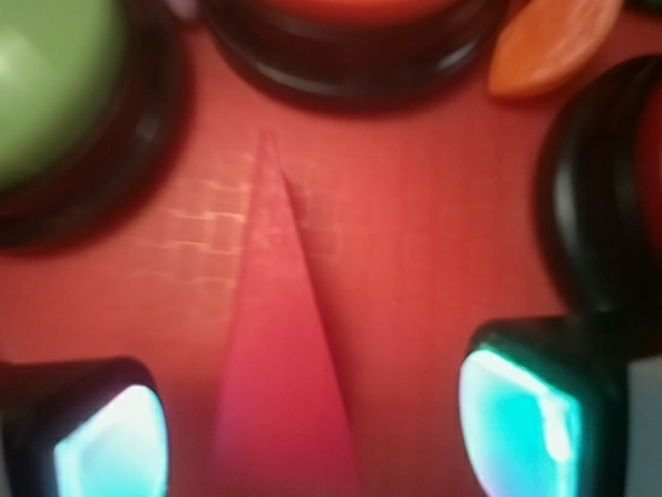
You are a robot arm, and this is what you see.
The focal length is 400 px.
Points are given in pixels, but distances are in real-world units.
(1) what is distance between the spot at (176, 237) and the spot at (258, 123)
Solution: Around 1.5 inches, point to point.
(2) what is distance of the spot at (433, 393) to the camera
Solution: It's roughly 3.9 inches from the lens.
(3) Taking the spot at (39, 47) as the reference, how far behind it is the spot at (258, 123) in depth?
Solution: 1.1 inches.
